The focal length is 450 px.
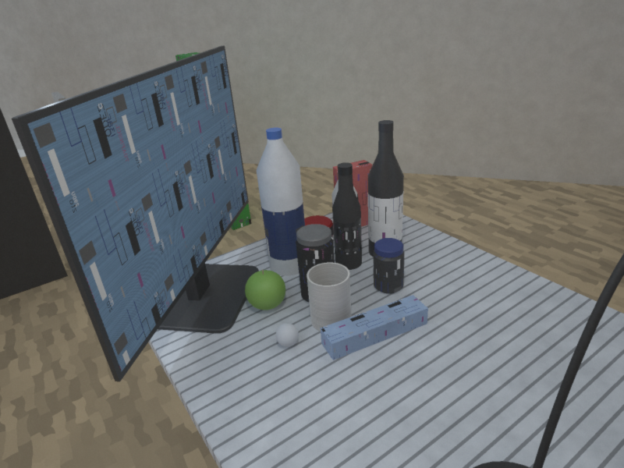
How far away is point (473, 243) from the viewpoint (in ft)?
7.860

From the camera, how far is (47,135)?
0.491m

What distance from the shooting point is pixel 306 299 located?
0.878 m

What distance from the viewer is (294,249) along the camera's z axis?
37.32 inches

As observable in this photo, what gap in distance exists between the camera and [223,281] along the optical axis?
0.957m

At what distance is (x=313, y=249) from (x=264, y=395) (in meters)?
0.266

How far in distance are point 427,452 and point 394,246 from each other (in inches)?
14.94

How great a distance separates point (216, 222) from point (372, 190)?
337mm

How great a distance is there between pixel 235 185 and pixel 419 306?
0.514m

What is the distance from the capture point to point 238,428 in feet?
2.099

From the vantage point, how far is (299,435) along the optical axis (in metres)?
0.623

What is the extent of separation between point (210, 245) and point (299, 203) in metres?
0.202

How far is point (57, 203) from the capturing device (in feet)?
1.667

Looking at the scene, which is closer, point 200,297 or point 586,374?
point 586,374

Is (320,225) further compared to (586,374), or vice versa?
(320,225)

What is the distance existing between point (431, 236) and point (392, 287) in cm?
25.9

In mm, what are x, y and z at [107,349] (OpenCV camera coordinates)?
(-277, 156, 603)

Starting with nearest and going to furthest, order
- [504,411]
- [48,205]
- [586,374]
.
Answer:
[48,205] < [504,411] < [586,374]

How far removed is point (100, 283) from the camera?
58.4cm

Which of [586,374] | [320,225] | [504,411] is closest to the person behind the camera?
[504,411]

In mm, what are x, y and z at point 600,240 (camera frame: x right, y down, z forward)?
(1505, 35, 2331)

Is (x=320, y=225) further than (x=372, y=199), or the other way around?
(x=372, y=199)

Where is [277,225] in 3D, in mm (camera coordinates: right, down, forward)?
(-71, -17, 918)
